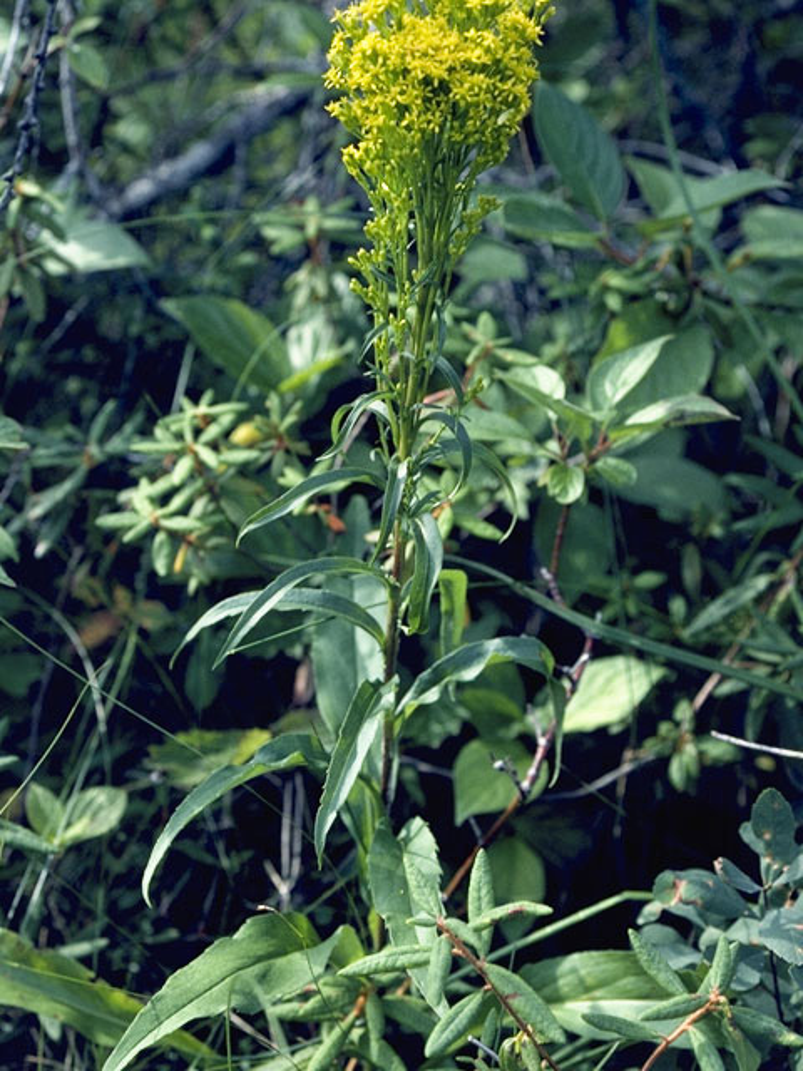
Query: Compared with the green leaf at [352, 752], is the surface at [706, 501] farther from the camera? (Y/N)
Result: Y
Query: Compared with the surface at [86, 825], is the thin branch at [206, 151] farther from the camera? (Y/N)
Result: Y
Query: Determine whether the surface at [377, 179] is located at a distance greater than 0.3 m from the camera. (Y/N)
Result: Y
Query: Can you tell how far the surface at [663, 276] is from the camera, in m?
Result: approx. 0.847 m
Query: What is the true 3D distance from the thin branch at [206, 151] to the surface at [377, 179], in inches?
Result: approx. 20.6 in
